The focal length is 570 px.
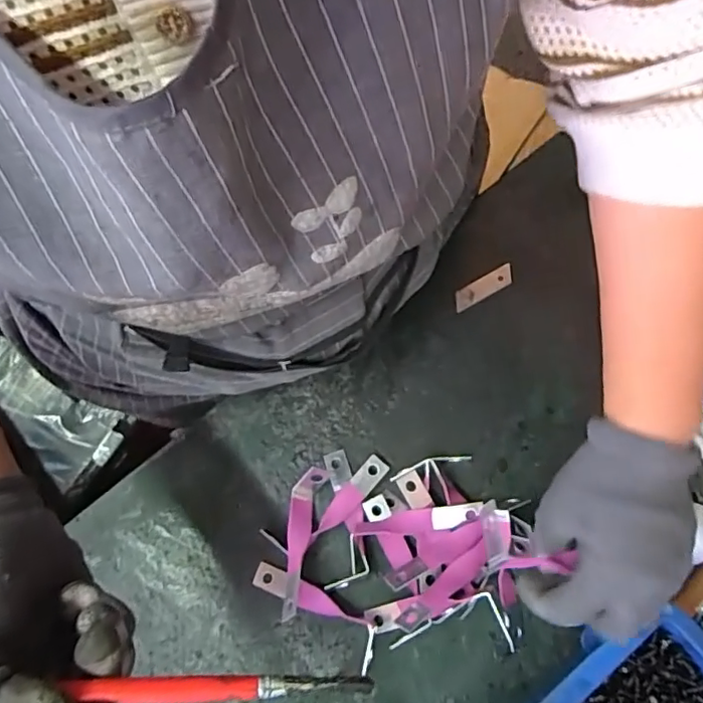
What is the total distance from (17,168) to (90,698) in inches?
8.12

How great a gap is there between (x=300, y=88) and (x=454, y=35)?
0.195ft

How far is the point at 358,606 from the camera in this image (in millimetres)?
431

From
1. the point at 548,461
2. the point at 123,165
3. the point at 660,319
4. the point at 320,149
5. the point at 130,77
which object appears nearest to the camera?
the point at 123,165

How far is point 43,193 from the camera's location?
0.673 feet

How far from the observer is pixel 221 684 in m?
0.247

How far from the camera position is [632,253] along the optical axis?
0.305m

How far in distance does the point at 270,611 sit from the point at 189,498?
114 mm

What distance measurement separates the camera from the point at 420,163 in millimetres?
260

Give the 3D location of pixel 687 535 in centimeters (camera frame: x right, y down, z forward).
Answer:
(19.2, 10.5, 31.5)

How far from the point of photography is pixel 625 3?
0.788ft

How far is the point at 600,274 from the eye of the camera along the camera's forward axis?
0.329 metres

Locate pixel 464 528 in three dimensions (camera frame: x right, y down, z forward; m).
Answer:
(0.086, 0.135, 0.428)

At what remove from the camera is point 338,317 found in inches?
15.07

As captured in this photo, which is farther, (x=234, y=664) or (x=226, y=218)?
(x=234, y=664)

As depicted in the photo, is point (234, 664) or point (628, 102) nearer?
point (628, 102)

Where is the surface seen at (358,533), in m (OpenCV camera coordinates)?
(0.006, 0.140, 0.432)

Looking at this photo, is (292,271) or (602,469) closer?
(292,271)

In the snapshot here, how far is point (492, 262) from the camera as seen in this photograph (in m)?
0.528

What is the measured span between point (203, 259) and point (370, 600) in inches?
12.55

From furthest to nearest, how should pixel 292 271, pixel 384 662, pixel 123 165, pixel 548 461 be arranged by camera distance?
pixel 548 461, pixel 384 662, pixel 292 271, pixel 123 165

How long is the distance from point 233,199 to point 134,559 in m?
0.377

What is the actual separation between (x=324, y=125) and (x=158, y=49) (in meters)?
0.061
